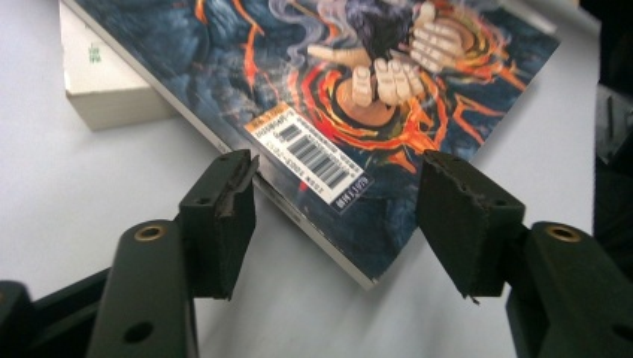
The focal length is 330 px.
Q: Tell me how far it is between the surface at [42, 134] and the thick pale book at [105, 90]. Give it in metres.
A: 0.032 metres
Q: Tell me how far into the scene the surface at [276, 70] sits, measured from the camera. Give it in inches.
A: 4.9 inches
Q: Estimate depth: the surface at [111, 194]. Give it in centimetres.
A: 11.3 centimetres
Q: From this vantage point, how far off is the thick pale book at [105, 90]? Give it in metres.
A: 0.115 metres
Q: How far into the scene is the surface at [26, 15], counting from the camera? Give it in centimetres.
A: 15.3 centimetres
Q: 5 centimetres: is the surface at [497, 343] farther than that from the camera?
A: yes
